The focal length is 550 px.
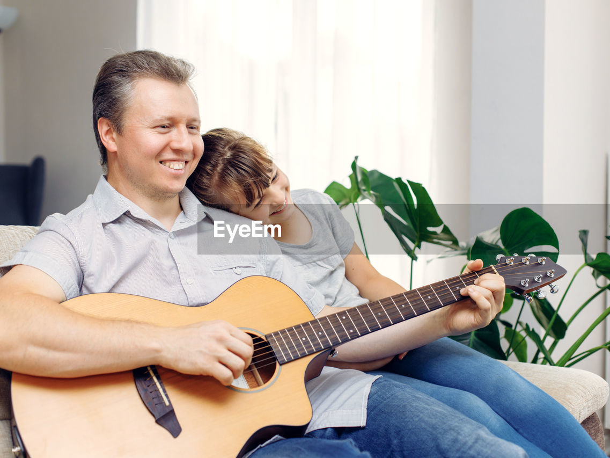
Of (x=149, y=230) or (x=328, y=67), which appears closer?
(x=149, y=230)

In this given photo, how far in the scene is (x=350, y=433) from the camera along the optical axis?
1.02 metres

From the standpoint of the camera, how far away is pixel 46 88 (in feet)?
12.1

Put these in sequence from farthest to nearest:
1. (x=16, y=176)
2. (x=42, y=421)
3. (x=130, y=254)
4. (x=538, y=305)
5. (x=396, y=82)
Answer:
(x=16, y=176) → (x=396, y=82) → (x=538, y=305) → (x=130, y=254) → (x=42, y=421)

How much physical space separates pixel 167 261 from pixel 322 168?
4.52ft

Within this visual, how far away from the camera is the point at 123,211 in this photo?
1168 millimetres

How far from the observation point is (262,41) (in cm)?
259

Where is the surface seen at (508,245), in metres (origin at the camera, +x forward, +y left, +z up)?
(1.51, -0.55, -0.05)

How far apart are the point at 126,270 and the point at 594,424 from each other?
1.16 meters

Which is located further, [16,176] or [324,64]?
[16,176]

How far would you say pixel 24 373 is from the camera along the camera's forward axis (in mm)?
891

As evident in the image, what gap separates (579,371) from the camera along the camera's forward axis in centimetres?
139

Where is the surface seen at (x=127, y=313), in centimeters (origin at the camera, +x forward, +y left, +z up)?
(101, 33, -16)

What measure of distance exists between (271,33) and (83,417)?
6.79 feet

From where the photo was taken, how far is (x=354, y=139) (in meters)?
2.46

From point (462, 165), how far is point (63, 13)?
2.70 metres

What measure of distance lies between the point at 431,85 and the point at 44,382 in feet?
6.85

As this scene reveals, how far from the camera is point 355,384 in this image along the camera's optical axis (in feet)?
3.53

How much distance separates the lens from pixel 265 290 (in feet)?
3.70

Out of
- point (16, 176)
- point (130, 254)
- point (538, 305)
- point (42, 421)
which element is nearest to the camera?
point (42, 421)

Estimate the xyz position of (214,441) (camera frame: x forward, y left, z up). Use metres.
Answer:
(0.89, 0.15, -0.34)

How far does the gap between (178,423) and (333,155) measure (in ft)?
5.65

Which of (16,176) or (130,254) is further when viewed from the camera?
(16,176)
